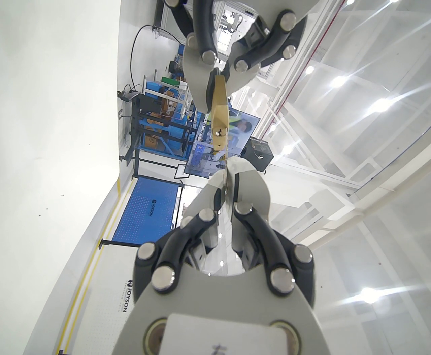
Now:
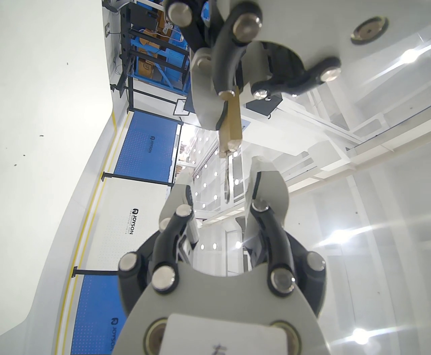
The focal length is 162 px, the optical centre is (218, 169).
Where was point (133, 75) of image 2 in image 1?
[140, 147]
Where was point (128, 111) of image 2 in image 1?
[132, 177]
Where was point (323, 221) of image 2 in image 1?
[348, 279]
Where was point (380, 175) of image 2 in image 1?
[390, 218]
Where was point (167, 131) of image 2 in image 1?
[168, 194]
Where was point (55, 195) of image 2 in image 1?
[56, 249]
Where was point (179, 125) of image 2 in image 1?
[180, 187]
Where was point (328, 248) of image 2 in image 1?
[360, 313]
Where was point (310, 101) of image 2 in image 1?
[302, 155]
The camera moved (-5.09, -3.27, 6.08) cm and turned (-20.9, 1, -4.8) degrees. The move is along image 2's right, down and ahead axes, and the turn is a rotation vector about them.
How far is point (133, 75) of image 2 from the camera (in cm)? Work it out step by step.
In image 1: (140, 147)
Lens distortion: too large to triangulate
Depth ≈ 228.6 cm
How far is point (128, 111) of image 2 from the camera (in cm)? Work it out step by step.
In image 1: (132, 177)
Lens distortion: too large to triangulate
Depth ≈ 298.2 cm
